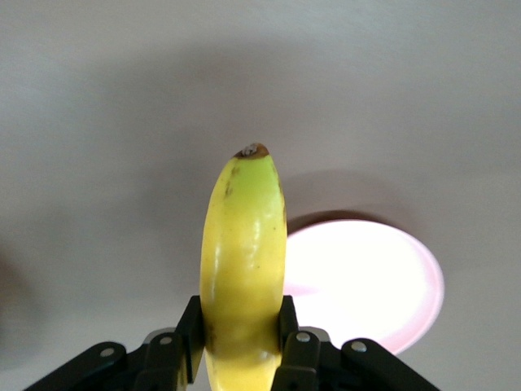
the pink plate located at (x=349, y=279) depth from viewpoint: 0.324 m.
